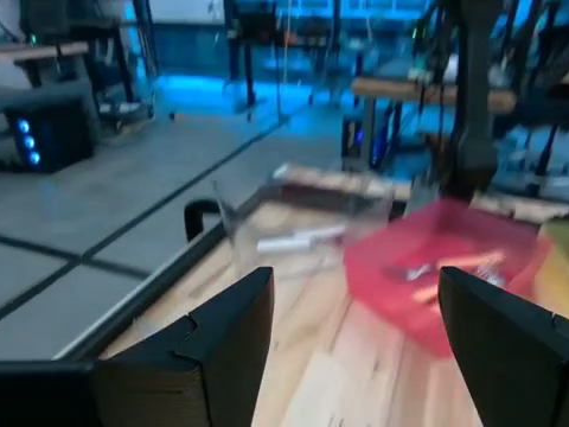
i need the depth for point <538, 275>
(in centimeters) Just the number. 52.4
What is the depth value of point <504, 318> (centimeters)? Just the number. 6.9
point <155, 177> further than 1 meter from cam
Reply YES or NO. YES
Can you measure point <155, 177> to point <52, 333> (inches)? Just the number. 59.6
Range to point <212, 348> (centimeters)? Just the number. 6.4
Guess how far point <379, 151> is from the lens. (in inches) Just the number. 101.3
